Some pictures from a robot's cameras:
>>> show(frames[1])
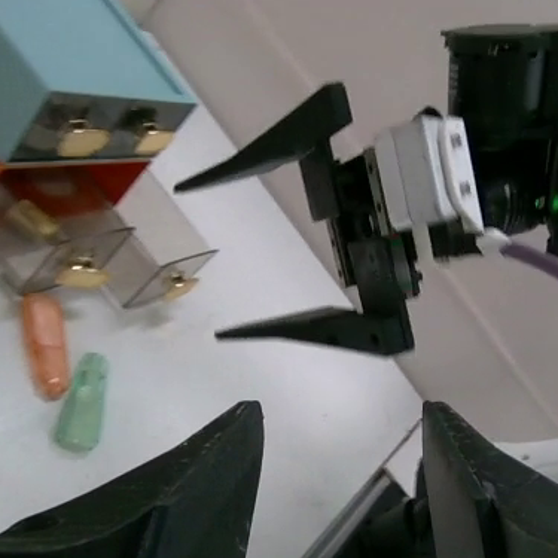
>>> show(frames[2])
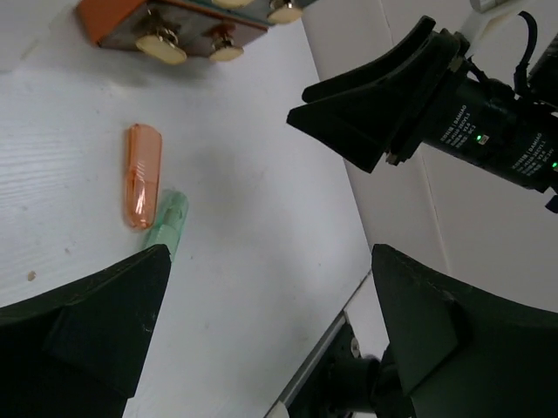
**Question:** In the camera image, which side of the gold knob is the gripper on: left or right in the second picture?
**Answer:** right

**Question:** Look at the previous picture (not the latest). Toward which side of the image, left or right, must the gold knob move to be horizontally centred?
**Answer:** right

